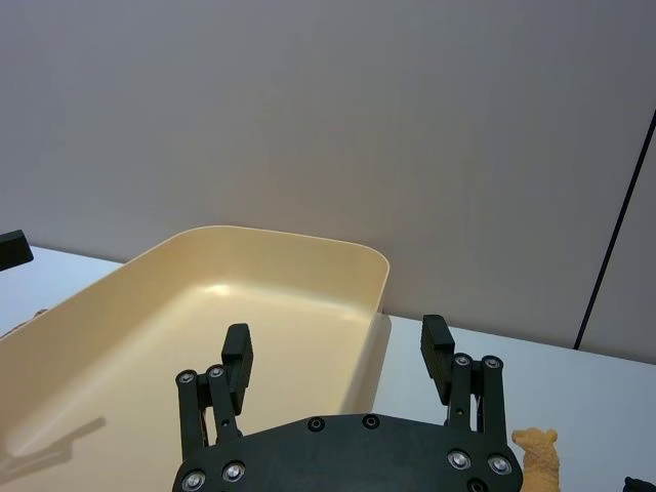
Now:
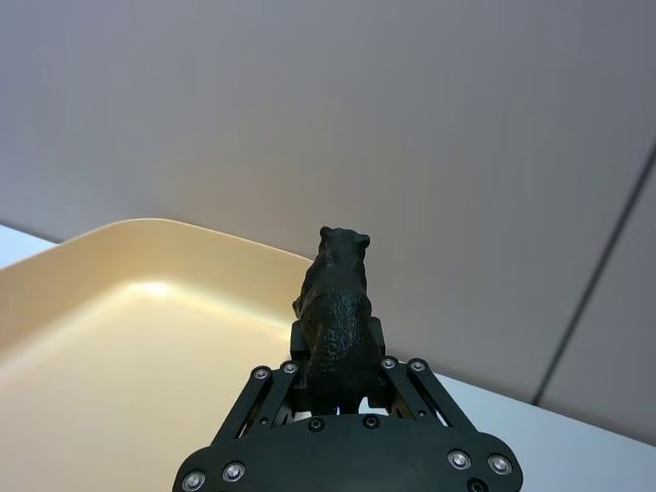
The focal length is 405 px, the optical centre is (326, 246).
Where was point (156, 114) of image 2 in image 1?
[211, 131]
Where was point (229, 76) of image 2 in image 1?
[279, 91]
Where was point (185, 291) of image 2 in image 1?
[245, 289]
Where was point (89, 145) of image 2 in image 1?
[146, 167]
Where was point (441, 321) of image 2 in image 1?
[484, 285]
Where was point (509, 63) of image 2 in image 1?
[526, 53]
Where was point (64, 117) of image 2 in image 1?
[122, 144]
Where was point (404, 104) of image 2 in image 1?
[438, 97]
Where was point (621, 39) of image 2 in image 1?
[618, 24]
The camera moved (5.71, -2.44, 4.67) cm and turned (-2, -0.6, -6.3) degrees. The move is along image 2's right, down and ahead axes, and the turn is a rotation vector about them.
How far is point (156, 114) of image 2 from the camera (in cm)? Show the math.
Match in image 1: (211, 131)
Lens distortion: small
Corrected for the turn = (211, 131) rotated by (2, 0.6, 6.3) degrees = (228, 104)
Parallax in x = 228 - 156 = 72 px
Pixels from centre = 228 - 326 = -98 px
Depth = (focal length * move right - pixels from centre * move ahead) / parallax = (405 * 5.71 - (-98) * 4.67) / 72 = (2312.55 - (-457.66)) / 72 = 2770.21 / 72 = 38.5 cm
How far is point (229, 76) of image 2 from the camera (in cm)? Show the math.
Match in image 1: (279, 91)
Lens distortion: small
Corrected for the turn = (279, 91) rotated by (2, 0.6, 6.3) degrees = (301, 71)
Parallax in x = 301 - 229 = 72 px
Pixels from centre = 301 - 326 = -25 px
Depth = (focal length * move right - pixels from centre * move ahead) / parallax = (405 * 5.71 - (-25) * 4.67) / 72 = (2312.55 - (-116.75)) / 72 = 2429.3 / 72 = 33.7 cm
